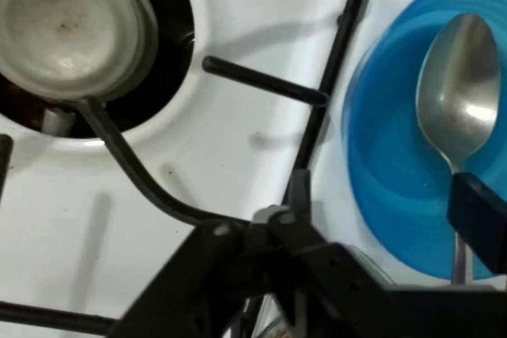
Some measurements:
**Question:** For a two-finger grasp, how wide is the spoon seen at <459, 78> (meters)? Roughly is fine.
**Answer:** Looks like 0.04 meters.

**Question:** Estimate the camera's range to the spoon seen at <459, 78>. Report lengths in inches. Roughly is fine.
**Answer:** I'd say 7 inches.

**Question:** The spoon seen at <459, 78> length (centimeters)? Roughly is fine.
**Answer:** Probably 7 centimeters.

